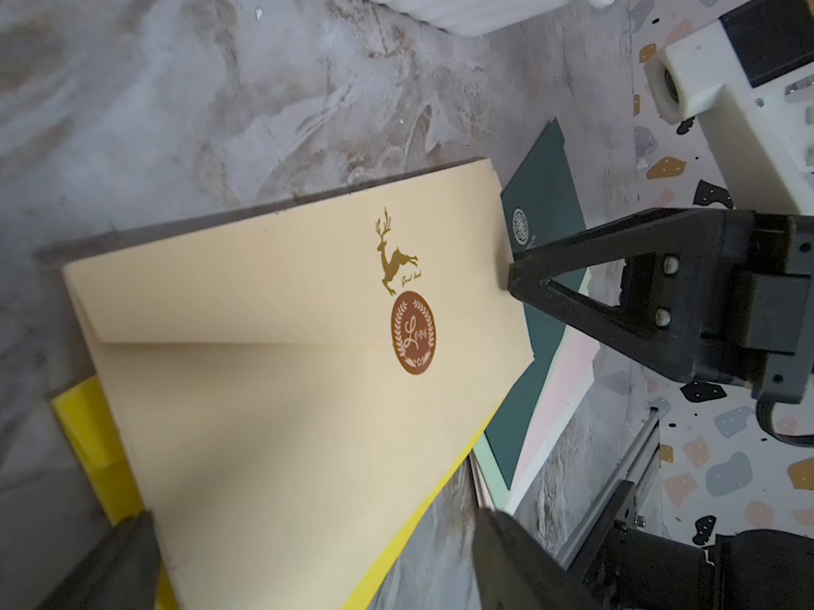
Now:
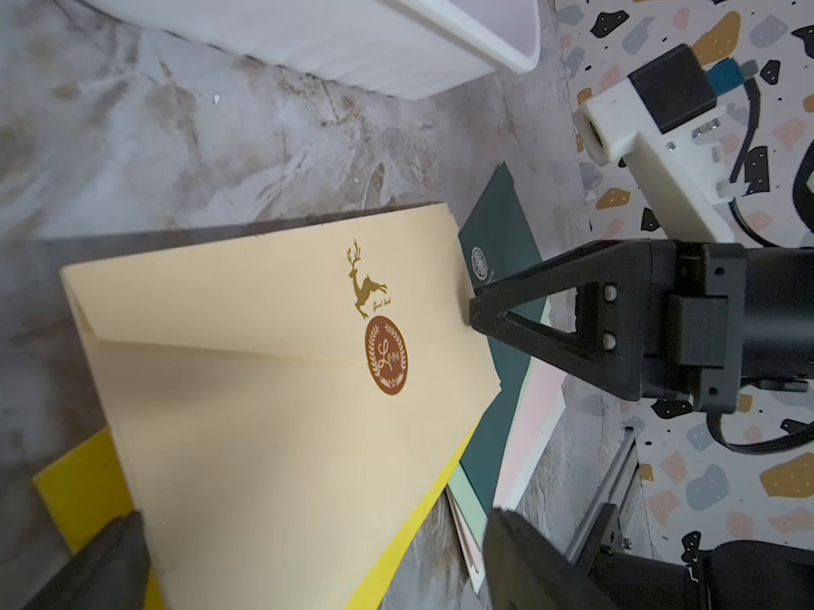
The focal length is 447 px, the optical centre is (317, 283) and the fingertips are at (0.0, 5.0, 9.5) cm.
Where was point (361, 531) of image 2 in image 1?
[374, 513]
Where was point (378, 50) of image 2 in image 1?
out of view
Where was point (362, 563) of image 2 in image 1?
[376, 542]
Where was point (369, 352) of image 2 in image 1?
[394, 331]
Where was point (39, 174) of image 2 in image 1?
[67, 78]
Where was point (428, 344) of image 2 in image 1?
[458, 317]
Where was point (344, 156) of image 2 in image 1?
[391, 93]
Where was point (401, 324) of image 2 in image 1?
[430, 298]
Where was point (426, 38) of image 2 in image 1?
out of view
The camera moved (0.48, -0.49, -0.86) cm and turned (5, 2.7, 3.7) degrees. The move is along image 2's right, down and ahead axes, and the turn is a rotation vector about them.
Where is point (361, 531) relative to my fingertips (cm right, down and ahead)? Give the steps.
Same point in image 1: (374, 513)
Lens distortion: small, but non-square pixels can throw off triangulation
Depth ≈ 15.5 cm
Right of the camera ≈ 1.5 cm
Down from the camera ≈ 8.1 cm
Offset = (right, down, depth) - fingertips = (1.5, 8.1, 15.5) - (0.0, 5.0, 9.5) = (1.5, 3.1, 6.0) cm
Between the fingers? no
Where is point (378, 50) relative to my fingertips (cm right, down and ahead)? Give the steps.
Same point in image 1: out of view, so can't triangulate
Depth ≈ 15.6 cm
Right of the camera ≈ 2.1 cm
Down from the camera ≈ -7.6 cm
Offset = (right, down, depth) - fingertips = (2.1, -7.6, 15.6) - (0.0, 5.0, 9.5) = (2.1, -12.6, 6.1) cm
Between the fingers? no
